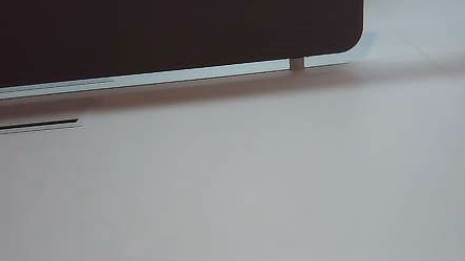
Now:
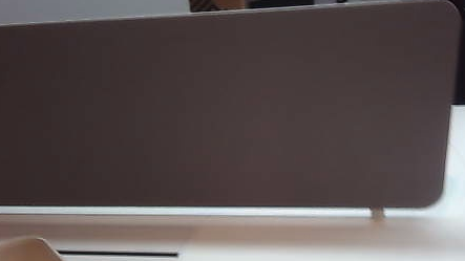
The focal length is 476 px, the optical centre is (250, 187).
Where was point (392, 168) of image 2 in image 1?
[306, 3]
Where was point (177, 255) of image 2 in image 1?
[78, 121]
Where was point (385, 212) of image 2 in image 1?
[305, 61]
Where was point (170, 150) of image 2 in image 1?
[53, 4]
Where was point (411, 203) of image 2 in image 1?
[332, 49]
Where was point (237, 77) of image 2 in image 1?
out of view
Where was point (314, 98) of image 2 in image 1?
out of view
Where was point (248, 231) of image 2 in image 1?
[158, 94]
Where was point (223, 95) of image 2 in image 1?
out of view
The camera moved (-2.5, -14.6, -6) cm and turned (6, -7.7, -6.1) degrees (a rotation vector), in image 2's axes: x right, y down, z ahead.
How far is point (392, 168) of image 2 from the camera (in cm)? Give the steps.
In image 1: (306, 3)
Lens distortion: small
With the camera's turn undone = (306, 3) rotated by (-6, 7.7, 6.1) degrees = (386, 64)
Parallax in y = 64 - 168 = -104 px
Pixels from centre = 64 - 187 = -123 px
Depth = (focal length × move down - pixels from centre × move ahead) / parallax = (476 × (-14.6) - (-123) × (-6)) / (-104) = (-6949.6 - 738) / (-104) = -7687.6 / (-104) = 73.9 cm
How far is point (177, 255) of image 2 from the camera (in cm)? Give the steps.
In image 1: (78, 121)
Lens distortion: small
With the camera's turn undone = (78, 121) rotated by (-6, 7.7, 6.1) degrees = (154, 159)
Parallax in y = 159 - 255 = -96 px
Pixels from centre = 159 - 187 = -28 px
Depth = (focal length × move down - pixels from centre × move ahead) / parallax = (476 × (-14.6) - (-28) × (-6)) / (-96) = (-6949.6 - 168) / (-96) = -7117.6 / (-96) = 74.1 cm
